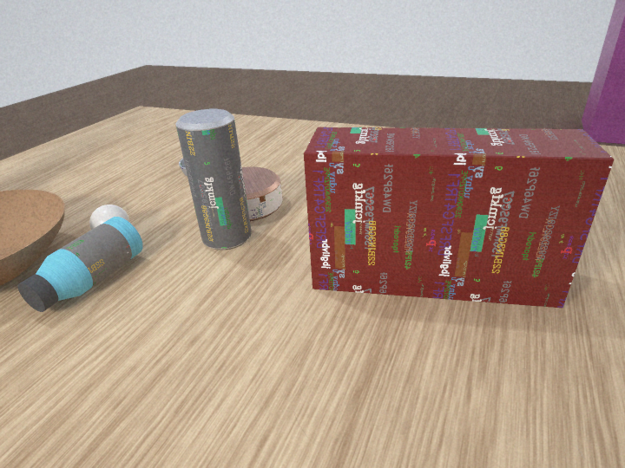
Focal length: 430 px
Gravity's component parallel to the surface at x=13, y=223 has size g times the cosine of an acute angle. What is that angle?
50°.
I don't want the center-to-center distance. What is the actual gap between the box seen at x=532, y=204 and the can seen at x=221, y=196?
8.2 cm.
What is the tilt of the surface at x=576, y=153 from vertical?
88°.
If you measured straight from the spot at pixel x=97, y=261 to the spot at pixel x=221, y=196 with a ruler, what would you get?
12.5 cm.
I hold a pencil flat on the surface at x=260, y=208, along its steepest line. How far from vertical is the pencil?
0°.
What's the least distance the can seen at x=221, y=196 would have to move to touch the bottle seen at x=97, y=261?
5.7 cm.
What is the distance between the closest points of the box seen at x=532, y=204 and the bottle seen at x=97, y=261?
17.8 cm.
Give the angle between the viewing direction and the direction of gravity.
58°.
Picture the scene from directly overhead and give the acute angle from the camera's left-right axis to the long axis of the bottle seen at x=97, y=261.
64°.
